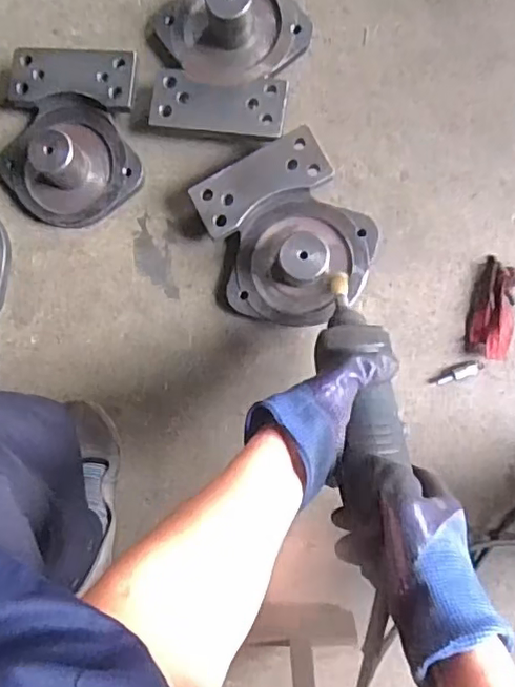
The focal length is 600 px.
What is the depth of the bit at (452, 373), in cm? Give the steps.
Endpoints: (427, 382), (483, 364)
True span ≈ 6.3 cm
Apparent span = √((483 − 427)² + (382 − 364)²) = 59 px
Distance from the camera = focal length × true span / apparent span = 600 × 6.3 / 59 = 64.1 cm
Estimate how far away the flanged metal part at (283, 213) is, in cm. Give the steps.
Endpoints: (237, 160), (326, 321)
True span ≈ 19.7 cm
Apparent span = √((326 − 237)² + (321 − 160)²) = 184 px
Distance from the camera = focal length × true span / apparent span = 600 × 19.7 / 184 = 64.2 cm
